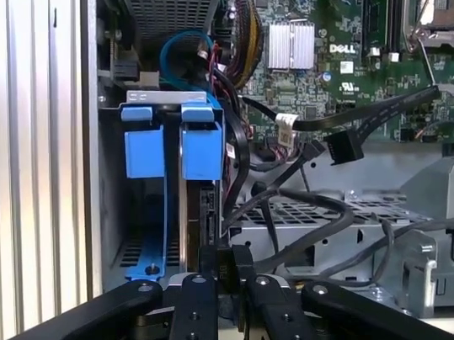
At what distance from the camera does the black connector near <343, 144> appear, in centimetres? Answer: 14.4
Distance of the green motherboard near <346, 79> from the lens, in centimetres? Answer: 32.7
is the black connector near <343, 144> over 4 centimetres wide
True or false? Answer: false
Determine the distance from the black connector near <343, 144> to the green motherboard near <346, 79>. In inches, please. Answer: 8.4
